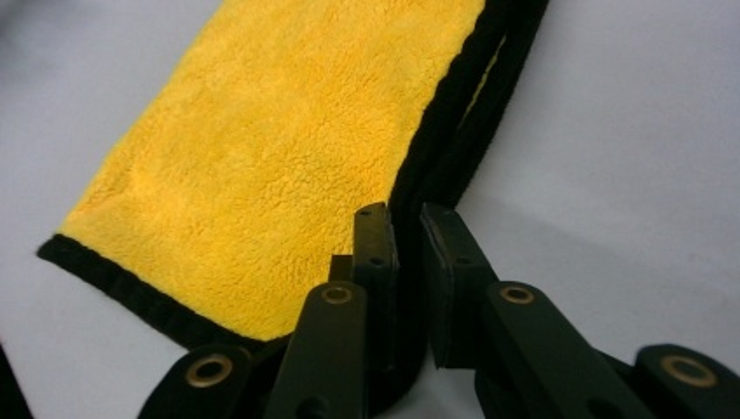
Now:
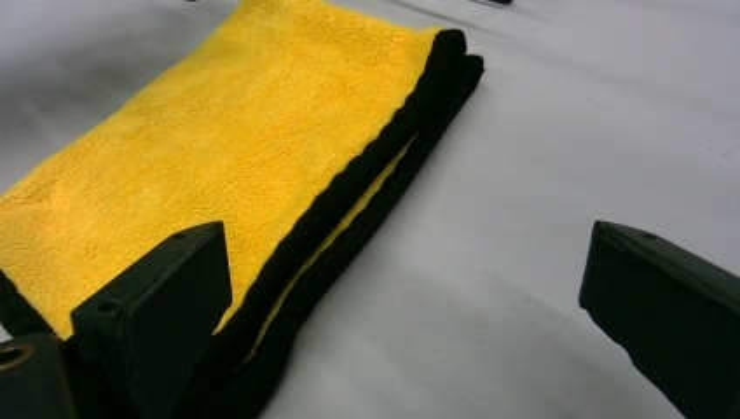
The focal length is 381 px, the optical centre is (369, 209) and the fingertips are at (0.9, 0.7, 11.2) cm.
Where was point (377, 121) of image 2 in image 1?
[467, 14]
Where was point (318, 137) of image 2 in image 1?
[404, 48]
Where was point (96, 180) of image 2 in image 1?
[172, 156]
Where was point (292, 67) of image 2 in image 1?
out of view
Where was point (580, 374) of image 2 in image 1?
out of view
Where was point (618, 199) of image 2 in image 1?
out of view
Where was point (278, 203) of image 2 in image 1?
[382, 134]
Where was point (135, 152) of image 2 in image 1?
[203, 117]
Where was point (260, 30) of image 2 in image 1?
out of view
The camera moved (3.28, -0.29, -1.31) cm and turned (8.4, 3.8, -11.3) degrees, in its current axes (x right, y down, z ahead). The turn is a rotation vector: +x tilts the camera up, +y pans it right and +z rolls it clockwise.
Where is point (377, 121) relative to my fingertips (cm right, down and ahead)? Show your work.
Match in image 1: (467, 14)
Lens distortion: small
Corrected for the turn = (467, 14) rotated by (-8.4, -3.8, 11.3) degrees = (464, 101)
Parallax in x = 464 - 377 = 87 px
Pixels from centre = 464 - 369 = 95 px
Depth = (focal length · move right - pixels from centre · move ahead) / parallax = (381 · 3.28 - 95 · (-1.31)) / 87 = (1249.68 - (-124.45)) / 87 = 1374.13 / 87 = 15.8 cm
Right of the camera = (x - centre x) · depth / focal length = (377 - 369) · 15.8 / 381 = 0.3 cm
Down from the camera = (y - centre y) · depth / focal length = (121 - 209) · 15.8 / 381 = -3.6 cm
Offset = (right, down, depth) - fingertips = (0.3, -3.6, 15.8) - (0.9, 0.7, 11.2) = (-0.6, -4.3, 4.6) cm
Between the fingers? no
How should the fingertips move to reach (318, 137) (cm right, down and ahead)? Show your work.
Match in image 1: (404, 48)
Lens distortion: small
Corrected for the turn = (404, 48) rotated by (-8.4, -3.8, 11.3) degrees = (402, 118)
Parallax in x = 402 - 318 = 84 px
Pixels from centre = 402 - 369 = 33 px
Depth = (focal length · move right - pixels from centre · move ahead) / parallax = (381 · 3.28 - 33 · (-1.31)) / 84 = (1249.68 - (-43.23)) / 84 = 1292.91 / 84 = 15.4 cm
Right of the camera = (x - centre x) · depth / focal length = (318 - 369) · 15.4 / 381 = -2.1 cm
Down from the camera = (y - centre y) · depth / focal length = (137 - 209) · 15.4 / 381 = -2.9 cm
Offset = (right, down, depth) - fingertips = (-2.1, -2.9, 15.4) - (0.9, 0.7, 11.2) = (-3.0, -3.6, 4.2) cm
Between the fingers? no
